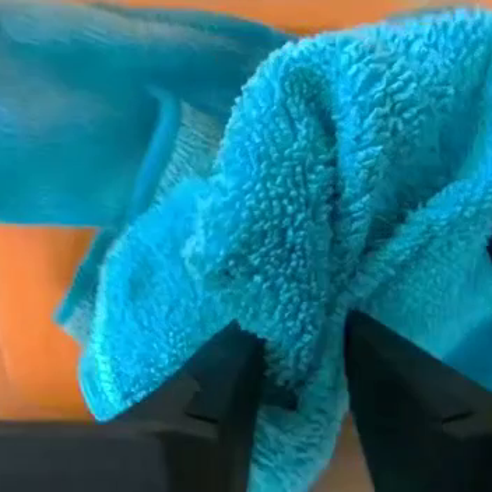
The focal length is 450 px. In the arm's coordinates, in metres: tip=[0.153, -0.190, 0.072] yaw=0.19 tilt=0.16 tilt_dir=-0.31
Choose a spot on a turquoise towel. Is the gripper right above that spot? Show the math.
Turquoise towel: at (298, 329)
Going straight down, the gripper lands at: (307, 334)
Offset right in the image ≈ -0.005 m
Offset up in the image ≈ 0.010 m
Image right, in the arm's axes = (cos(yaw), sin(yaw)) = (cos(0.19), sin(0.19)) = (0.982, 0.189)
Image up, in the arm's axes = (-sin(yaw), cos(yaw)) = (-0.189, 0.982)
Move = offset right · image right + offset up · image up = -0.005 · (0.982, 0.189) + 0.010 · (-0.189, 0.982) = (-0.007, 0.009) m
Target = tip + move = (0.153, -0.190) + (-0.007, 0.009) = (0.146, -0.181) m
Length of the move = √((-0.007)² + 0.009²) = 0.011 m
Lined up (within 0.02 m)? 0.011 < 0.02, so yes
